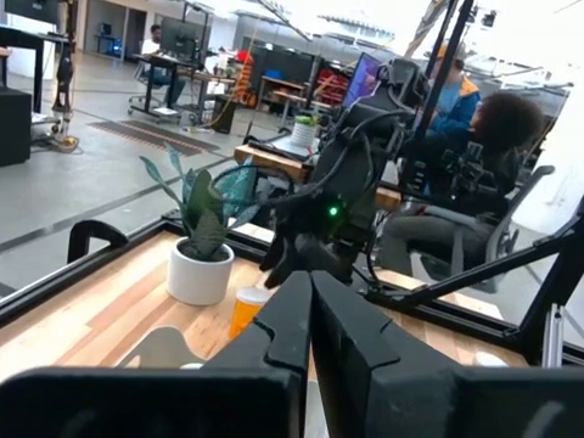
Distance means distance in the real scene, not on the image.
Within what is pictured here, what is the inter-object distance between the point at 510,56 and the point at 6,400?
5.45m

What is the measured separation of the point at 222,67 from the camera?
494.6cm

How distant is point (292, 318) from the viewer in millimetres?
76

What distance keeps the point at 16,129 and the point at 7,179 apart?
0.49m

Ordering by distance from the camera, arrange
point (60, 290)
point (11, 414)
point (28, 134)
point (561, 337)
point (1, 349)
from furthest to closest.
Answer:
point (28, 134) → point (561, 337) → point (60, 290) → point (1, 349) → point (11, 414)

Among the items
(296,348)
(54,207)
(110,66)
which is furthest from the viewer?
(110,66)

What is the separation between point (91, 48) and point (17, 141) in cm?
286.6

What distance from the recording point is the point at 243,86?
16.295 ft

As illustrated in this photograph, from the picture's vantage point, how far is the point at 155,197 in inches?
132.71

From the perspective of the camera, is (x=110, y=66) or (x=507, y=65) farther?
(x=110, y=66)

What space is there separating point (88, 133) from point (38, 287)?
4770 millimetres

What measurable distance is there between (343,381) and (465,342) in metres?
0.75

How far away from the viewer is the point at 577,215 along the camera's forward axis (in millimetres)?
664

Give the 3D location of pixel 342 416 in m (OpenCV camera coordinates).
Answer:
(0.009, 0.037, 0.074)

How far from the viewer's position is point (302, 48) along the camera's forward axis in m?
4.75

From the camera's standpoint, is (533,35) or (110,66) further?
(110,66)

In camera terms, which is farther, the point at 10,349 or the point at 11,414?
the point at 10,349

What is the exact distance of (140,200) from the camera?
3.24 m

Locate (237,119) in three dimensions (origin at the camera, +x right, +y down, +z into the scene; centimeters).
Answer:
(-74.6, -135.4, 537.5)

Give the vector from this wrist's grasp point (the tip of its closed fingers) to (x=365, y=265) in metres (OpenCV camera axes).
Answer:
(0.142, 0.076, 0.699)

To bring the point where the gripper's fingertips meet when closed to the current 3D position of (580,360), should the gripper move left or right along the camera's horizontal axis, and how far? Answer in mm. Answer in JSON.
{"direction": "right", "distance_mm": 524}

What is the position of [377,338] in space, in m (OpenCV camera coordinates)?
(0.015, 0.021, 0.068)

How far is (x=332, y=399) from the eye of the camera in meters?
0.08

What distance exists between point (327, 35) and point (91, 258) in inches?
181.89

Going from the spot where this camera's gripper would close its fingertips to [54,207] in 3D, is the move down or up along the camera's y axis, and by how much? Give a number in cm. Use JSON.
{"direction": "up", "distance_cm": 10.2}

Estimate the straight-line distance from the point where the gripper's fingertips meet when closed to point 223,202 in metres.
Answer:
0.46

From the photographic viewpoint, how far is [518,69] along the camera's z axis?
454.2 centimetres
